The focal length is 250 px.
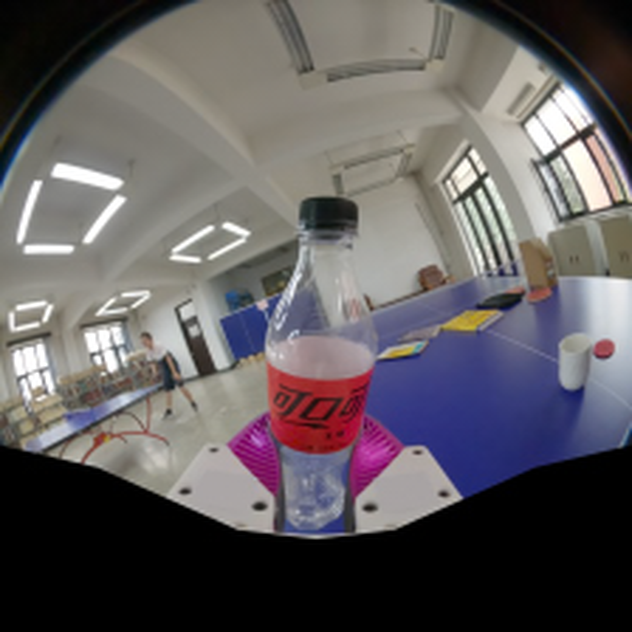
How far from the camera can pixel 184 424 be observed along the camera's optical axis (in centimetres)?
336.0

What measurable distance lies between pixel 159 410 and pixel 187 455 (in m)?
3.428

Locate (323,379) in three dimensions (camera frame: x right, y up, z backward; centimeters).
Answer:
(0.4, -3.7, -14.1)

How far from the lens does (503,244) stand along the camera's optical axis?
3.833m

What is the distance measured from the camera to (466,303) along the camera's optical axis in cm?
133.6

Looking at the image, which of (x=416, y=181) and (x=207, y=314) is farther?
(x=207, y=314)

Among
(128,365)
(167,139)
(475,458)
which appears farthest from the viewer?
(128,365)

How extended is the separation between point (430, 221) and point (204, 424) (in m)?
7.172

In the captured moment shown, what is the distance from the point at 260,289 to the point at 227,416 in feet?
22.004

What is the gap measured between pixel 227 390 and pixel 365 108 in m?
5.855

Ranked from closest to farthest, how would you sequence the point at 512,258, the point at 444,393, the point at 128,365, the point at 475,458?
1. the point at 475,458
2. the point at 444,393
3. the point at 512,258
4. the point at 128,365

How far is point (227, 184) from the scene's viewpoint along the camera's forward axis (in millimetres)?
3061

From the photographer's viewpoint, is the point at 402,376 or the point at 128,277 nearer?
the point at 402,376

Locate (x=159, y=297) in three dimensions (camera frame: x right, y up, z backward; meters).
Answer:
(-6.147, 0.687, -8.236)

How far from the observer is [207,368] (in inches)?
323.23

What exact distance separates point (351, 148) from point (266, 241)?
12.483 ft

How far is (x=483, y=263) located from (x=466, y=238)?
824 mm

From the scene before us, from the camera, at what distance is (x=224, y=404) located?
391.9 centimetres

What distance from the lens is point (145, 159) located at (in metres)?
2.099

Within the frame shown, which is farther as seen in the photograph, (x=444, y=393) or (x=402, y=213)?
(x=402, y=213)

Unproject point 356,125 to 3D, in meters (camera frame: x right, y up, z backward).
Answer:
(0.550, 2.577, -2.573)

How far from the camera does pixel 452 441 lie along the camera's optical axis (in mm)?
349

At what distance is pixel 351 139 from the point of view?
280.6 centimetres
